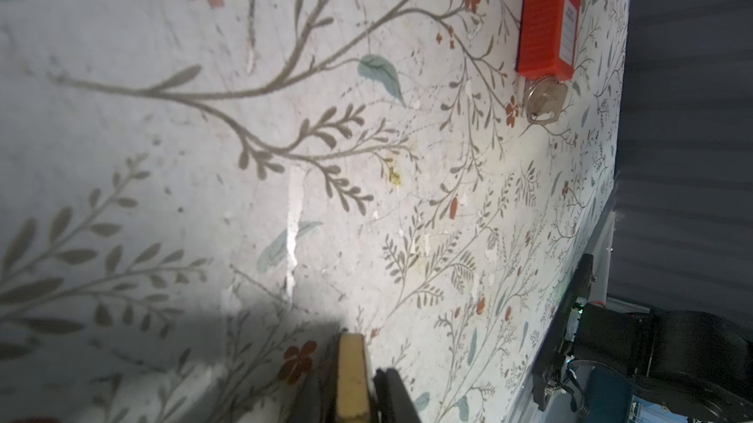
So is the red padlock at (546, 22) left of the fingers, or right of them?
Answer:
The red padlock at (546, 22)? right.
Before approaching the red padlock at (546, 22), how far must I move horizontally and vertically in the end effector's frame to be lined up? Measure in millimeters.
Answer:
Move 111 mm to the right and 95 mm up.
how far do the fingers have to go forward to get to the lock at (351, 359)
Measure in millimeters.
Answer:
Approximately 5 mm.
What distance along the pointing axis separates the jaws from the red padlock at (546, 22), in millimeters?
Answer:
About 137 mm, forward only.
